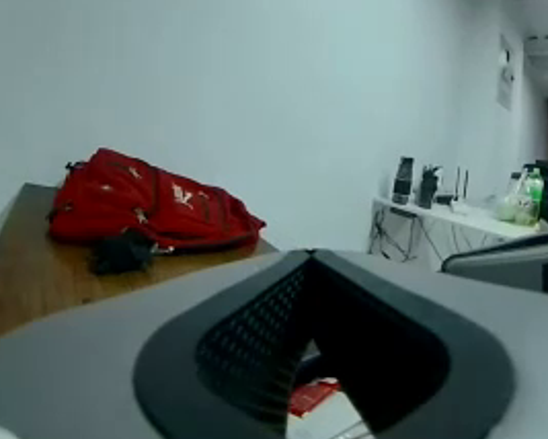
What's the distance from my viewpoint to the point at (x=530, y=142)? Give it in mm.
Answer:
3644 millimeters
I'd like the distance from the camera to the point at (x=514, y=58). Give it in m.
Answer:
2.105 meters
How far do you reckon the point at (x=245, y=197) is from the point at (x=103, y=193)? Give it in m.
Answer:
0.614 meters
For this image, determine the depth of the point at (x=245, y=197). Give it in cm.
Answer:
117.3 centimeters
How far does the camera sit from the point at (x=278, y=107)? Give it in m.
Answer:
1.117 meters
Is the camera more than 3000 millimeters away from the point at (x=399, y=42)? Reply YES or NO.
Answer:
NO
